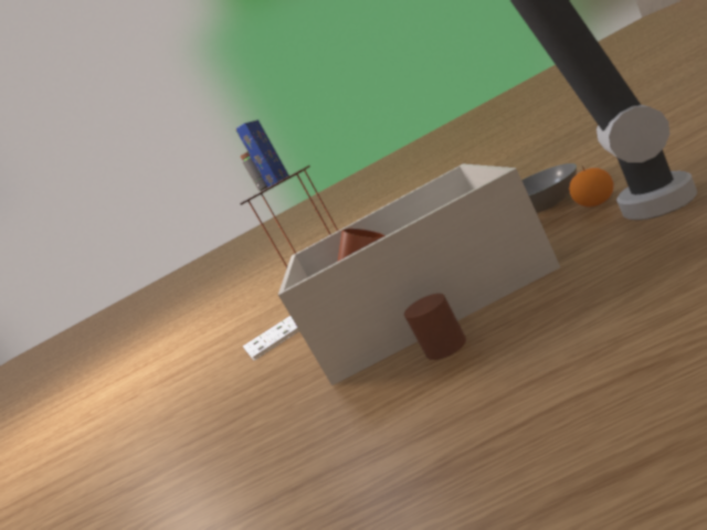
### How far off is the bowl near <547, 179> from whoever took this picture (centimeters)? No need to be exact. Use a full sentence.
From the viewpoint of this photo, the bowl near <547, 179> is 115 cm away.

### Distance of the box near <262, 151> from the lens (centimeters)? No need to be exact. Use a full sentence.
The estimated depth of the box near <262, 151> from the camera is 144 cm.

### Give the depth of the cylinder near <435, 326> relative to the camera. (Unit: centimeters) No need to be exact. Use a full sentence.
The cylinder near <435, 326> lies at roughly 69 cm from the camera.

